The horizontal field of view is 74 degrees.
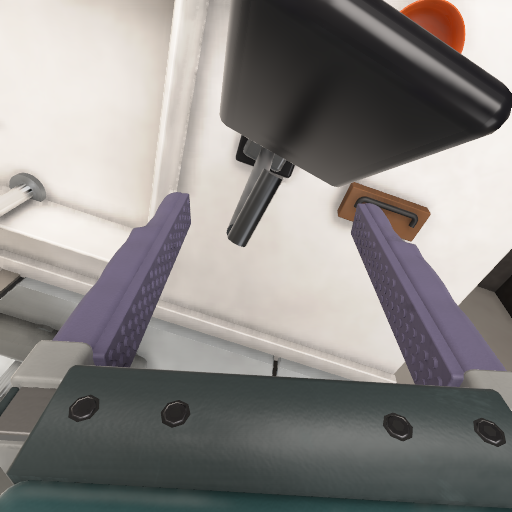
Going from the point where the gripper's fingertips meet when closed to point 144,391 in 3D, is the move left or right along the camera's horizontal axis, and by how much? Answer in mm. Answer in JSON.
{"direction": "left", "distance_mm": 27}

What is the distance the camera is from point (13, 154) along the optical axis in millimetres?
635

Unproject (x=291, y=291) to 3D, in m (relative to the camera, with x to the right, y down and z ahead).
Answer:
(0.077, 0.077, 0.729)

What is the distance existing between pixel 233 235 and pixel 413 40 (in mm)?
184

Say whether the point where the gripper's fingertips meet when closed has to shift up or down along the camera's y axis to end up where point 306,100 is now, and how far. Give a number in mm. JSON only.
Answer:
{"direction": "up", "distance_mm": 58}

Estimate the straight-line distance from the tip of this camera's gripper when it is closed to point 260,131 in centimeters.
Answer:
10.3

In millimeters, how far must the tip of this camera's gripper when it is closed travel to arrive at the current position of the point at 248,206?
104

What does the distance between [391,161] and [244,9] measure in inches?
4.30

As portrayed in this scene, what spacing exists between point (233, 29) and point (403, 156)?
0.104 m

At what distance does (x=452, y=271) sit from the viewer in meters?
0.643

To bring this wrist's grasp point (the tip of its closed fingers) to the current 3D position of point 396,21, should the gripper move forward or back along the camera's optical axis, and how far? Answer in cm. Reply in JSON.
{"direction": "back", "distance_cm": 4.9}

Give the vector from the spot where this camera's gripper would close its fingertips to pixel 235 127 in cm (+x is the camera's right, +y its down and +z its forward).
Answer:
(-2.4, -7.9, 9.4)

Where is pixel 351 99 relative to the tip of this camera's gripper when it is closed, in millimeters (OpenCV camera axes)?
(35, -50, -15)

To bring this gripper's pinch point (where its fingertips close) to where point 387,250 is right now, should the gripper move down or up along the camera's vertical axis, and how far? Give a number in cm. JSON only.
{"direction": "down", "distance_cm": 1.9}

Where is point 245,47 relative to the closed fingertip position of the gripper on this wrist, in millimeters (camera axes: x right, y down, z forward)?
(-13, -74, -14)

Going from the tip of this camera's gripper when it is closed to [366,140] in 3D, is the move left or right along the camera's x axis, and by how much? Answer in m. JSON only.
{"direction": "right", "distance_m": 0.051}

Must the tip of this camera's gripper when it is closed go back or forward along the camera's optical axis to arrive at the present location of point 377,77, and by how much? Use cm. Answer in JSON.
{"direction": "back", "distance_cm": 3.7}

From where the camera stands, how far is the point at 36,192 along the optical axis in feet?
2.173

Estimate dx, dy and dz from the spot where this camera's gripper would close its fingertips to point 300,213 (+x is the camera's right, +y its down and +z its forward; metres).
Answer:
(0.074, -0.057, 0.453)

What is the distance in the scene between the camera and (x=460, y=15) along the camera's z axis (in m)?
0.394
